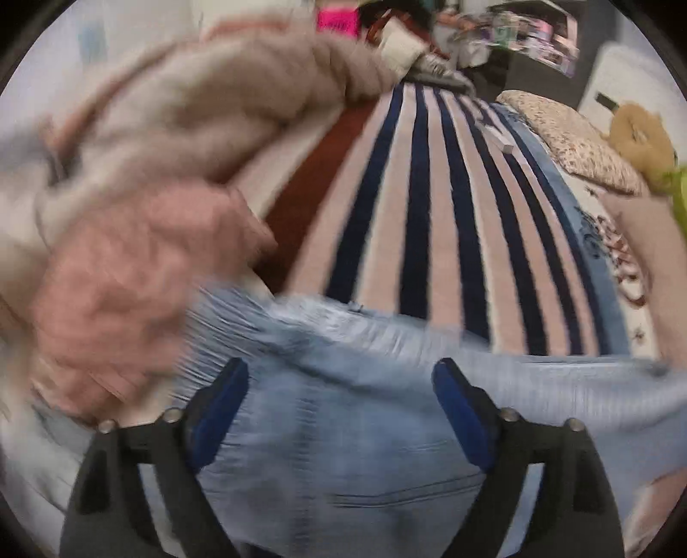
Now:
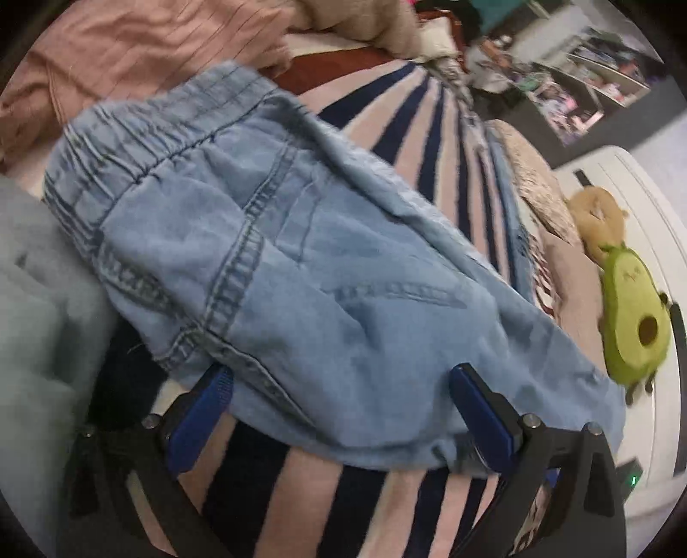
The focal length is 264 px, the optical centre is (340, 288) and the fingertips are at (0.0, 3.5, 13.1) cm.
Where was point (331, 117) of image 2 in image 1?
[348, 247]
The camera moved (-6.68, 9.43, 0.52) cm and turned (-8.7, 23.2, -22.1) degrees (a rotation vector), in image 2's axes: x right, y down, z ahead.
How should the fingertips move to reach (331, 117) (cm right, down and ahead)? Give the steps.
Match in image 1: (348, 247)
Lens distortion: too large to triangulate
Estimated depth ~ 24.0 cm
Right of the camera ~ -1.0 cm
Down from the camera ~ -18.4 cm
Offset = (right, down, depth) - fingertips = (-1.0, -18.4, 24.0) - (0.0, 3.5, 13.1) = (-1.0, -21.9, 10.9) cm
If I closed now, would that point be between the fingertips? no
